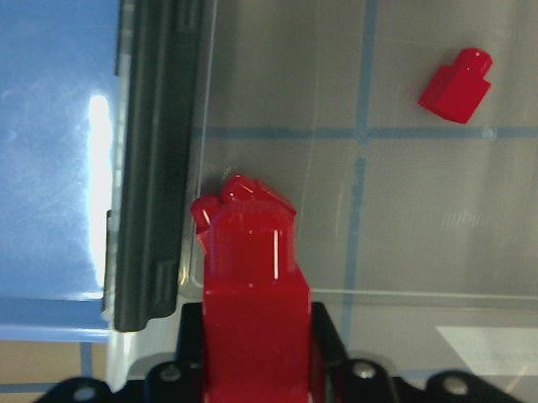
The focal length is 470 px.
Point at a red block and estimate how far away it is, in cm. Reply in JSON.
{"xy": [458, 88], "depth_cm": 36.9}
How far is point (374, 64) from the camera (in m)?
0.39
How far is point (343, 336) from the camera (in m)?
0.44
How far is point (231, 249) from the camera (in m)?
0.14
